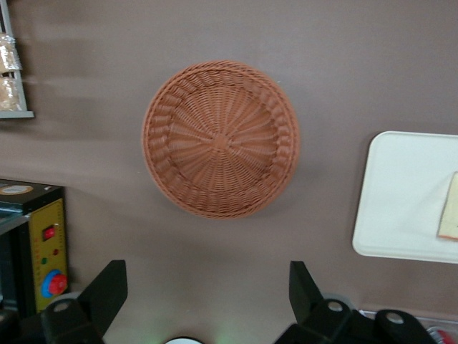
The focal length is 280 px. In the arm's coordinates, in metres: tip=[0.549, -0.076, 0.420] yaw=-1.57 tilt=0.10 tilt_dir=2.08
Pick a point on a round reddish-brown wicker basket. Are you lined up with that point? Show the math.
Round reddish-brown wicker basket: pixel (222, 129)
Spot straight below the gripper: (241, 158)
Offset right in the picture ~ -0.037 m
Offset up in the picture ~ 0.059 m
Picture right, in the arm's axes = (cos(yaw), sin(yaw)) = (cos(-1.57), sin(-1.57)) = (0.001, -1.000)
Picture up, in the arm's axes = (-sin(yaw), cos(yaw)) = (1.000, 0.001)
Move = offset right * picture right + offset up * picture up = -0.037 * (0.001, -1.000) + 0.059 * (1.000, 0.001) = (0.059, 0.037) m
New position = tip + move = (0.549, -0.076) + (0.059, 0.037) = (0.608, -0.039) m
Length of the move = sqrt(0.059**2 + 0.037**2) = 0.070 m
Lined up (within 0.02 m)? 0.070 >= 0.02, so no
